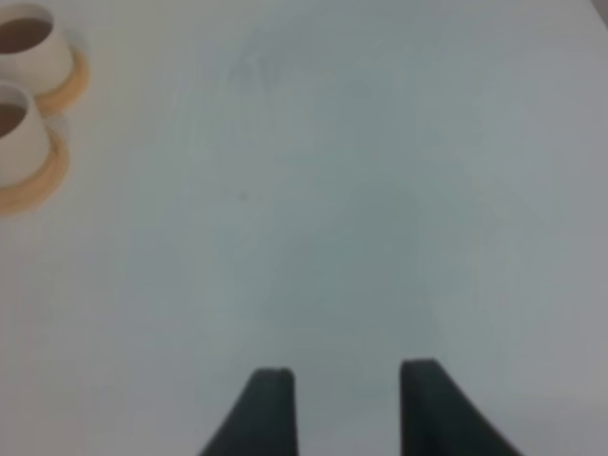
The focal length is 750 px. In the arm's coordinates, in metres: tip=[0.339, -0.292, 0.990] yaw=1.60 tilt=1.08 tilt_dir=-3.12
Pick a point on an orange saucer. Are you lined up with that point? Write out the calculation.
Orange saucer: pixel (4, 192)
Where the gripper would land, going straight down: below the image
Error right in the image ≈ -0.173 m
Error up in the image ≈ 0.240 m
Image right, in the arm's axes = (cos(yaw), sin(yaw)) = (cos(1.60), sin(1.60)) = (-0.029, 1.000)
Image up, in the arm's axes = (-sin(yaw), cos(yaw)) = (-1.000, -0.029)
Move = error right · image right + error up · image up = -0.173 · (-0.029, 1.000) + 0.240 · (-1.000, -0.029) = (-0.235, -0.180) m
New position = tip + move = (0.339, -0.292) + (-0.235, -0.180) = (0.104, -0.472) m
Distance to move = √((-0.235)² + (-0.180)²) = 0.296 m
Lined up (within 0.02 m)? 0.296 ≥ 0.02, so no
